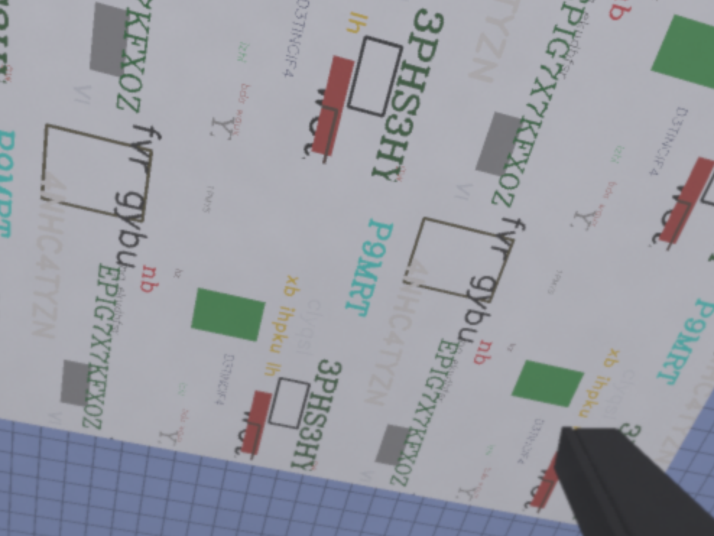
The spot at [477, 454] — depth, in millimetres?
216
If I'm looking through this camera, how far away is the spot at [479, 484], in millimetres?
221
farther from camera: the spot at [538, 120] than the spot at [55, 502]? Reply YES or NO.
NO
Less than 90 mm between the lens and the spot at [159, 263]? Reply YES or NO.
NO
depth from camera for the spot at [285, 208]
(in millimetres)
181
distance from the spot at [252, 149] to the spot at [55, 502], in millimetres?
143
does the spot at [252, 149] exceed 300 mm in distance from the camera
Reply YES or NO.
NO
